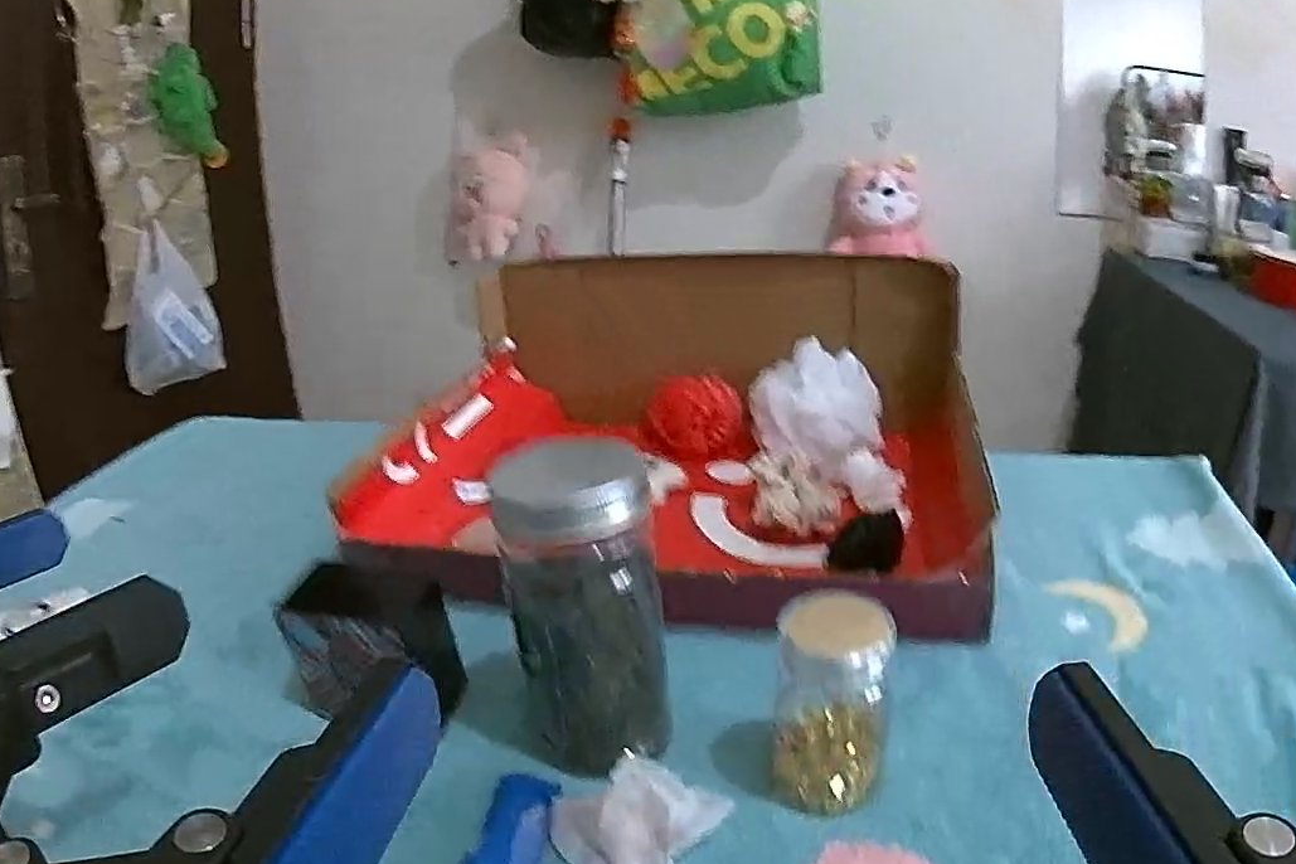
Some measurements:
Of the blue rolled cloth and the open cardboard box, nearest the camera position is the blue rolled cloth.
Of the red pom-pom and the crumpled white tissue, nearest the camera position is the crumpled white tissue.
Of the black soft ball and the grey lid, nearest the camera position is the grey lid.
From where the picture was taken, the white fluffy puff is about 0.527 m away.
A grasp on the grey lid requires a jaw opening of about 0.053 m.
